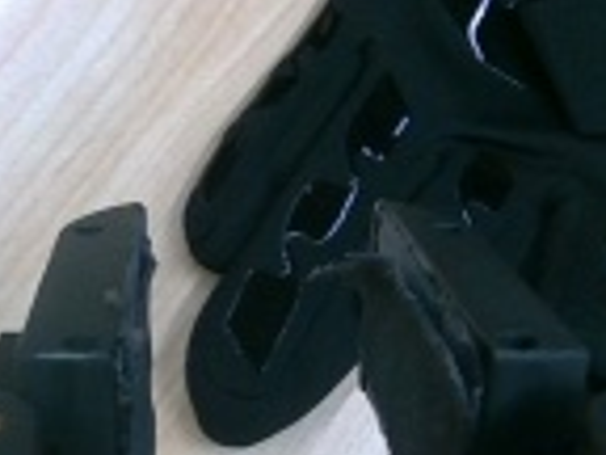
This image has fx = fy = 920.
Prompt: Camera distance of the point at (321,318) in cm? Tell me briefly.
Response: Estimated at 17.4 cm.

Prompt: Can you measure the point at (271,254) to the point at (48,402) in cm? Answer in a sentence.
Response: They're about 9.9 cm apart.

Prompt: i need the depth for the point at (443,402)
Use cm. Tell me briefly.
Response: Approximately 8.9 cm.

Prompt: depth from camera for the point at (414,115)
Use cm. Tell me briefly.
Response: 19.2 cm.

Prompt: Say the depth of the point at (587,216). Use cm. Tell me briefly.
Response: Looks like 19.4 cm.

Prompt: Could you estimate how far the point at (271,254) is from the camera in cm? Tell me briefly.
Response: Close to 17.5 cm.

Prompt: Could you estimate how far the point at (48,402) is from the camera in cm? Answer in a sentence.
Response: That's 7.9 cm.

Prompt: If I'm looking through this camera, how far away is the point at (351,221) in cm? Answer in a sentence.
Response: The camera is 18.1 cm from the point at (351,221).

